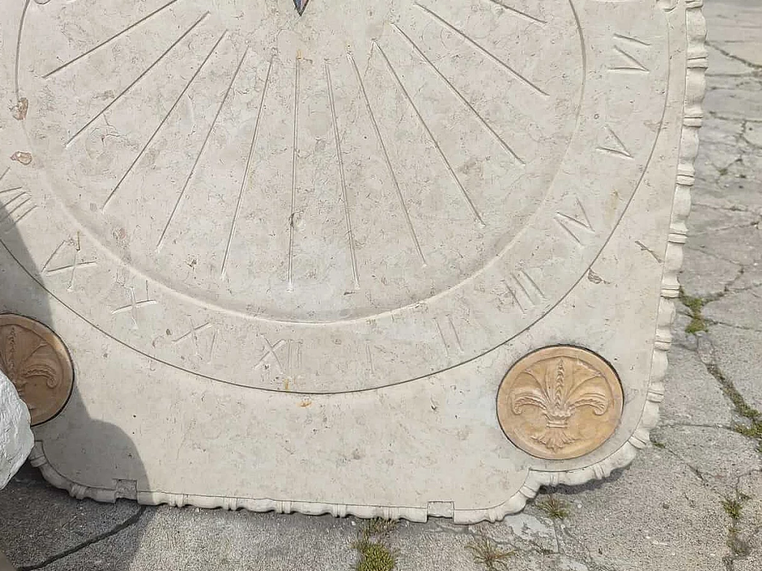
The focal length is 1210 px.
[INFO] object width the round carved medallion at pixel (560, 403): 16.0 centimeters.
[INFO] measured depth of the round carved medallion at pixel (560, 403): 154.8 centimeters.
